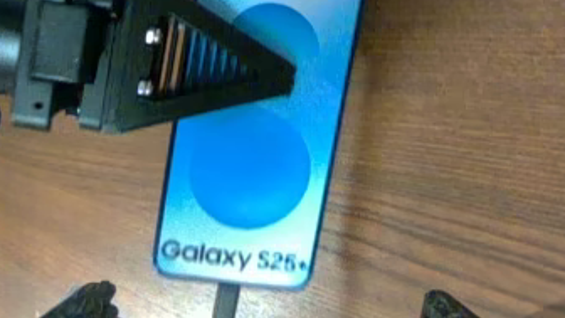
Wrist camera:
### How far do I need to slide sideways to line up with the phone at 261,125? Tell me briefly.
0.4 cm to the left, roughly.

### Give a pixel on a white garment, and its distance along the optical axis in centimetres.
I can't spot any white garment.

